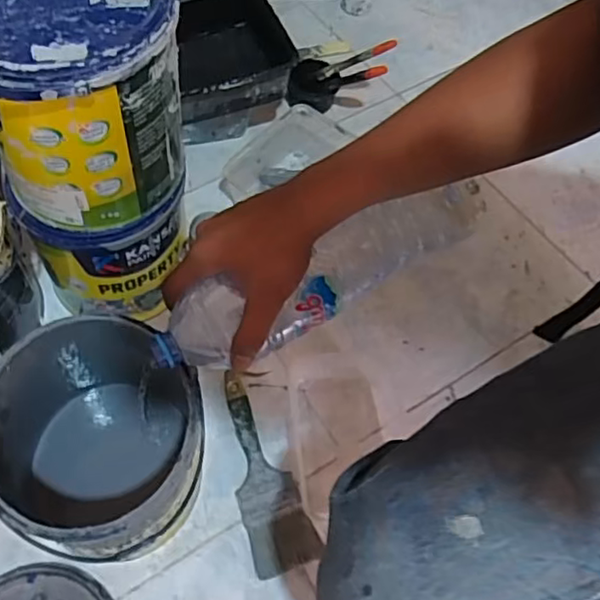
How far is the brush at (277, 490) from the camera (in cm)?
64.8
